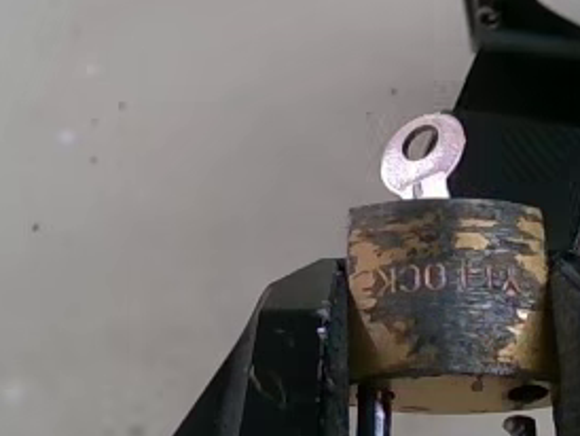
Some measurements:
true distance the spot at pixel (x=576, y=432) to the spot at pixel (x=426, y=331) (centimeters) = 2
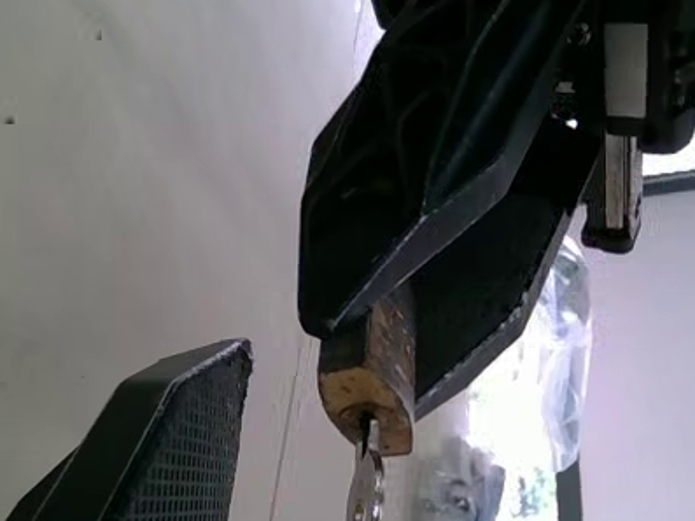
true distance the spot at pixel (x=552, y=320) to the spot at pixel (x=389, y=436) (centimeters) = 56
